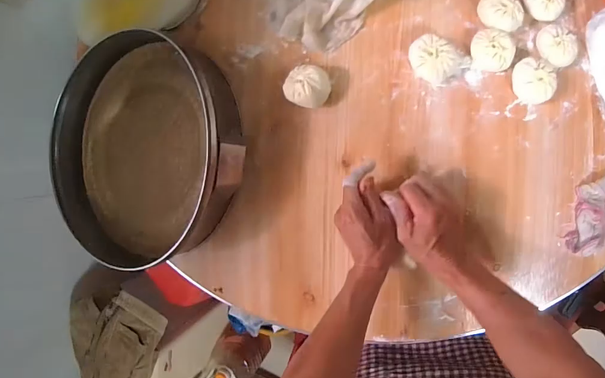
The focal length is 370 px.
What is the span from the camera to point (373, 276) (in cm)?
45.0

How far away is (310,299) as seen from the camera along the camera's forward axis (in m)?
0.575

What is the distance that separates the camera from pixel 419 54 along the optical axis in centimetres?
47.2

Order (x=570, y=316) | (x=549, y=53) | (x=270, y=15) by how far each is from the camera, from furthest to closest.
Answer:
(x=570, y=316), (x=270, y=15), (x=549, y=53)

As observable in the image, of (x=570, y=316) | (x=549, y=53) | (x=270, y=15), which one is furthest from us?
(x=570, y=316)

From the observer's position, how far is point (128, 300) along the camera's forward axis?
84.3 centimetres

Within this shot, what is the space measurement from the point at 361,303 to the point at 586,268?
1.232ft

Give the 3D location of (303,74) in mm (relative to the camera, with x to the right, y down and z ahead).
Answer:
(-3, -158, 503)

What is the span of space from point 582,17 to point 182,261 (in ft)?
2.594

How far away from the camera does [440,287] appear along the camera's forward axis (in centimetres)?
51.9

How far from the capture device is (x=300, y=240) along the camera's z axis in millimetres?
567

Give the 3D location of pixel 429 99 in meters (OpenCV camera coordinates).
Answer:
(0.181, -0.132, 0.505)

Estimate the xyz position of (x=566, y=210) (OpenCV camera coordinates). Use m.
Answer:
(0.395, 0.036, 0.456)

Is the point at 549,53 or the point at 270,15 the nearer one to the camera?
the point at 549,53

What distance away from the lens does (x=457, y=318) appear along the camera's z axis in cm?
52.2

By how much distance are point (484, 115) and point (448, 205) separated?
162 millimetres

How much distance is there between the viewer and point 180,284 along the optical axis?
97.2 cm

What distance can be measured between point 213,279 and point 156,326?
36.2 cm

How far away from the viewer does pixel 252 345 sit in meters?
1.182

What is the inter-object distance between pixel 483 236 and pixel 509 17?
0.331m

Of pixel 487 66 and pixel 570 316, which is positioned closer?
pixel 487 66

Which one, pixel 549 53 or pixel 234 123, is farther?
pixel 234 123

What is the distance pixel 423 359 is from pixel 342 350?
29.9 centimetres
